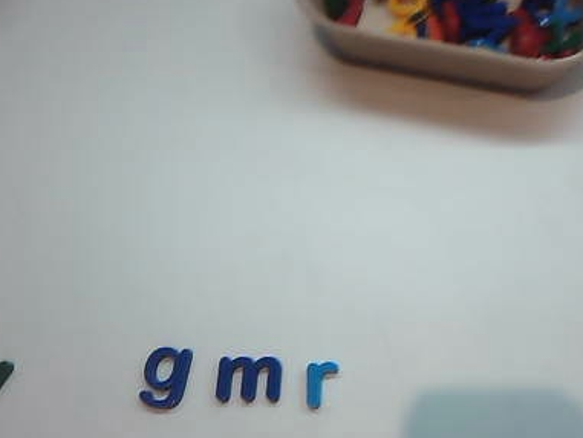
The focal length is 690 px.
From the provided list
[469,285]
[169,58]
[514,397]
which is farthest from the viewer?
[169,58]

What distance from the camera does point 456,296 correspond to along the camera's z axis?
37.6 cm

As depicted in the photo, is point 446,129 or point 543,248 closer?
point 543,248

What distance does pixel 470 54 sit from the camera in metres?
0.382

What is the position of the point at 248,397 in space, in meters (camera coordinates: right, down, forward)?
(-0.022, 0.094, 0.371)

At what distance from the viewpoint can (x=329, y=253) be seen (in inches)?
15.73

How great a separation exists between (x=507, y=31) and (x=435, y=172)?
0.340 ft

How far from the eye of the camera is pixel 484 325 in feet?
1.205

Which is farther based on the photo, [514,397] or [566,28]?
[566,28]

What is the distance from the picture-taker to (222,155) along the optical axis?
0.438 metres

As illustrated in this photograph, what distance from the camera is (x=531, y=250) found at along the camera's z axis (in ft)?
1.245

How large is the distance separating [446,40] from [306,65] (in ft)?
0.298

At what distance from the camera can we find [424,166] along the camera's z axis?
41.2 cm

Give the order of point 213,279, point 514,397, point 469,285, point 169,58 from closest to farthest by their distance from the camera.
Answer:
point 514,397 < point 469,285 < point 213,279 < point 169,58

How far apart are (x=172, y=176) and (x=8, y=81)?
13.9 cm

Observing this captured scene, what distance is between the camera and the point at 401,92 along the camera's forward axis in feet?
1.428

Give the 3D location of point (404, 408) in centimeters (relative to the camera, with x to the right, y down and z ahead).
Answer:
(5.9, 9.9, 35.7)

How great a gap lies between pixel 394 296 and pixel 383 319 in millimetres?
14

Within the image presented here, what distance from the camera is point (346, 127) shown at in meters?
0.431

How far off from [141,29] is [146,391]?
0.244 meters

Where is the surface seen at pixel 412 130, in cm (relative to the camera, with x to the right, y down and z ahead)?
(7.4, -5.4, 42.3)

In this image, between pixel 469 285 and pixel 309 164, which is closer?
pixel 469 285

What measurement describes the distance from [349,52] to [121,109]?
150 mm
